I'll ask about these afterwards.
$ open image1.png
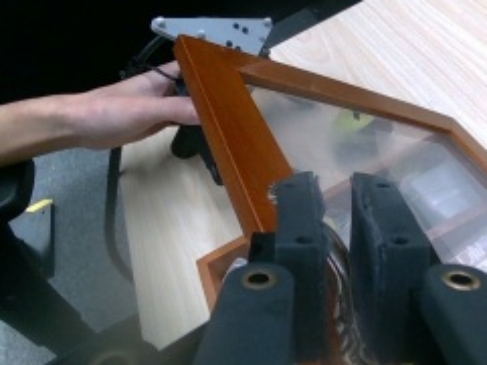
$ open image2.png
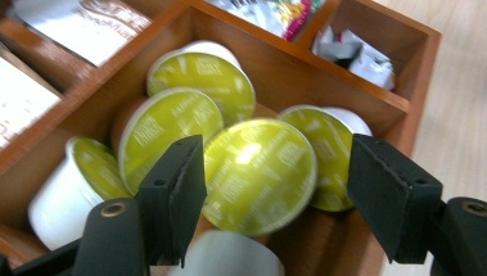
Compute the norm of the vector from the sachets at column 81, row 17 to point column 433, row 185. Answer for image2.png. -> 16.8 cm
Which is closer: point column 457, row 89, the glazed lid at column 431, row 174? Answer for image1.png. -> the glazed lid at column 431, row 174
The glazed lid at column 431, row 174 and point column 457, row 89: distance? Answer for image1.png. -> 13.9 cm
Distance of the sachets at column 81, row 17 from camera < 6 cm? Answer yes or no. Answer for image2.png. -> no
